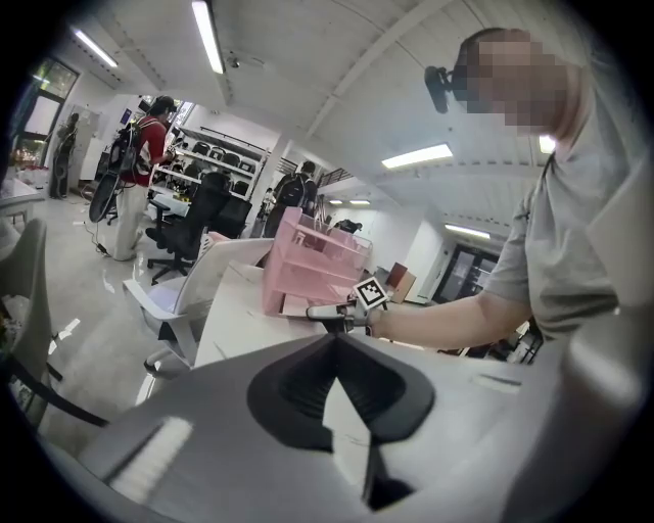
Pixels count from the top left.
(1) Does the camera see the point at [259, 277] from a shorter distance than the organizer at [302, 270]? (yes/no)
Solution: no
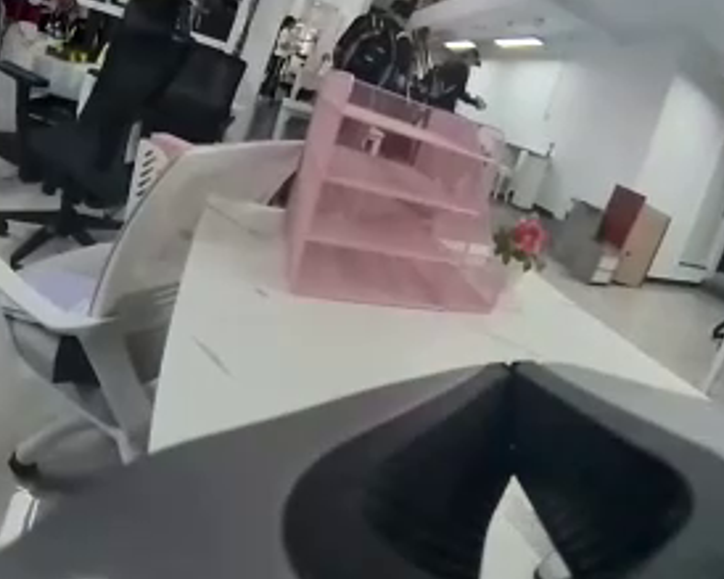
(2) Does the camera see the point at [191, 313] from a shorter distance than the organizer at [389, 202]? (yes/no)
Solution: yes
